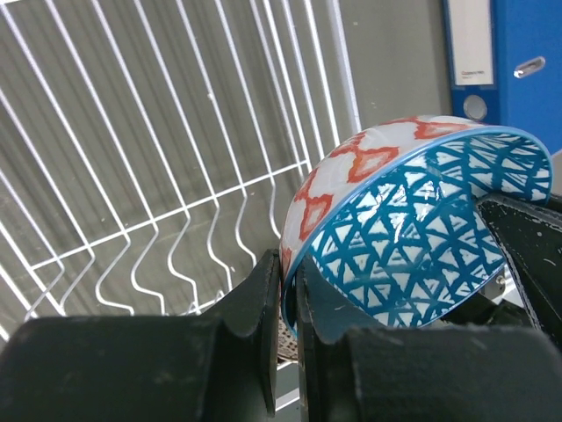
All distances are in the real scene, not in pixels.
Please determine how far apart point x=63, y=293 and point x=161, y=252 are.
approximately 0.100 meters

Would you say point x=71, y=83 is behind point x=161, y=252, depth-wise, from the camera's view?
no

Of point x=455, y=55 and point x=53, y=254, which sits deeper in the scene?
point x=455, y=55

